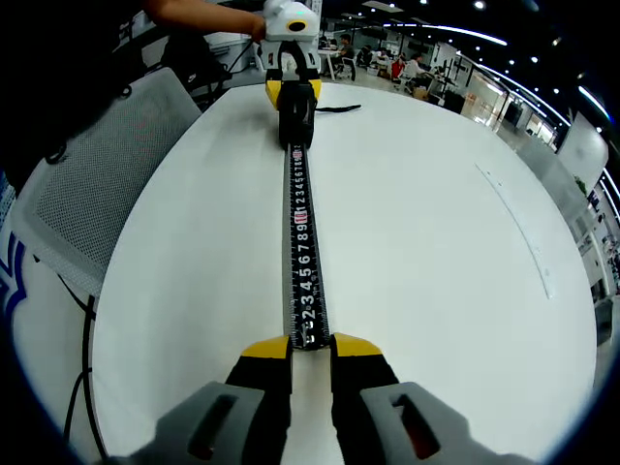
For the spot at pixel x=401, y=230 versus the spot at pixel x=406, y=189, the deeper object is the spot at pixel x=406, y=189.
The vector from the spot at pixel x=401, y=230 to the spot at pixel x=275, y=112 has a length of 317 millimetres.
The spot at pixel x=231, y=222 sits 178 millimetres from the camera.
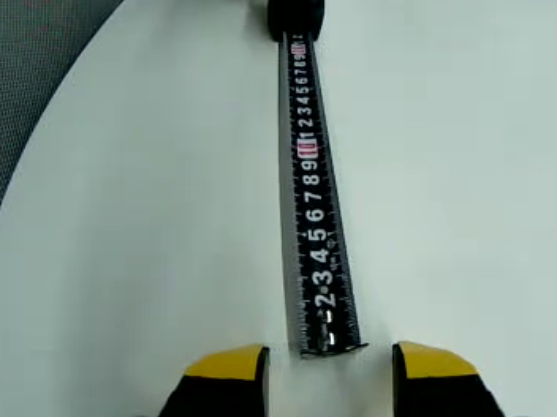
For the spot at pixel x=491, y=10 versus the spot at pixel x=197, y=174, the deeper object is the spot at pixel x=491, y=10.
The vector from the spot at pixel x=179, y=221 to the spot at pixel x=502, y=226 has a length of 173 millimetres.
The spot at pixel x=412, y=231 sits 158 millimetres from the camera.
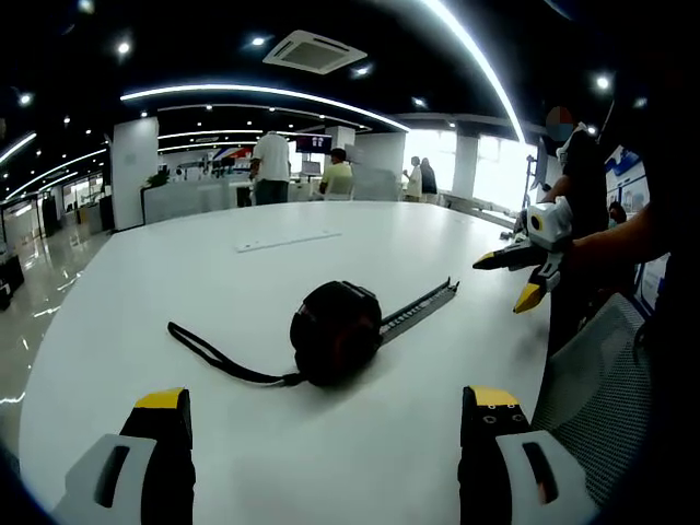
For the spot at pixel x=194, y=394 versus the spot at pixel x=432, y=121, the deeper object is the spot at pixel x=432, y=121.
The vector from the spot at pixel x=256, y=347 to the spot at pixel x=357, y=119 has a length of 6539 millimetres.
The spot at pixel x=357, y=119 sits 5147 millimetres from the camera.
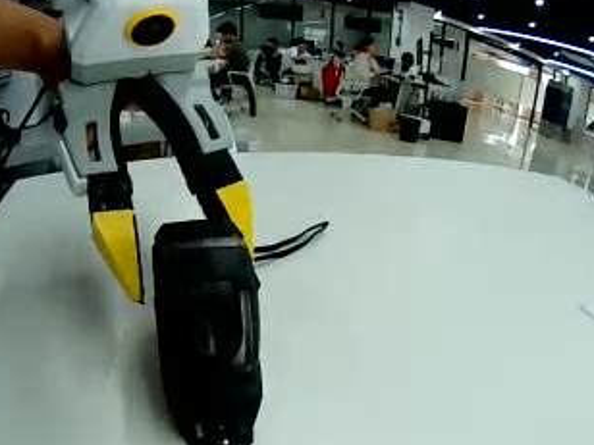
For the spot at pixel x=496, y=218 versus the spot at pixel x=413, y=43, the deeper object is the spot at pixel x=413, y=43.
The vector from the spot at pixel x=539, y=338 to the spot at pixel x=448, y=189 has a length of 325 millimetres.
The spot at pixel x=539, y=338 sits 275 millimetres from the camera.
